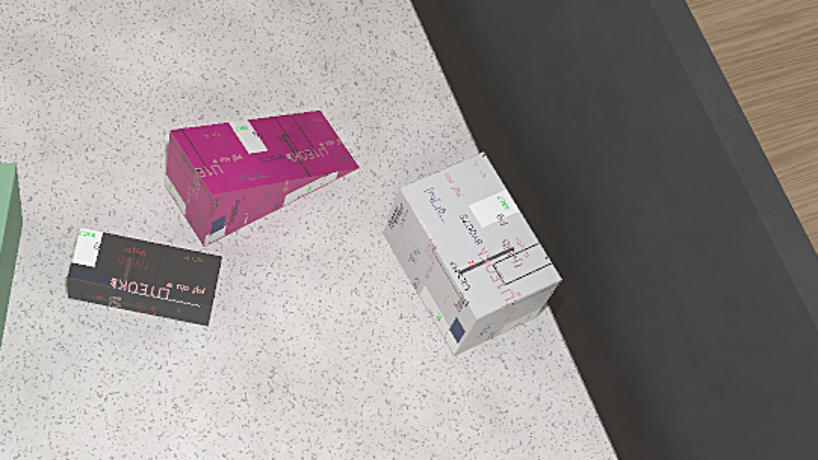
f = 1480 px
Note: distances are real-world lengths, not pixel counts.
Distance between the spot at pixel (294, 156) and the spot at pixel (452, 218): 11.5 cm
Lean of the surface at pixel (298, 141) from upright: 58 deg
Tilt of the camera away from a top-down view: 28 deg
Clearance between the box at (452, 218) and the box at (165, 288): 11.2 cm
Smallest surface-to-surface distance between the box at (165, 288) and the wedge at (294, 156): 1.8 cm
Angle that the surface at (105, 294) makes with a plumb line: 1 deg
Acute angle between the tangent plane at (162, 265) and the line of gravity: 90 deg
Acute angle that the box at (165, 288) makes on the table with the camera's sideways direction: 8 deg
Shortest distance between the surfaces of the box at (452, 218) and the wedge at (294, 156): 4.6 cm
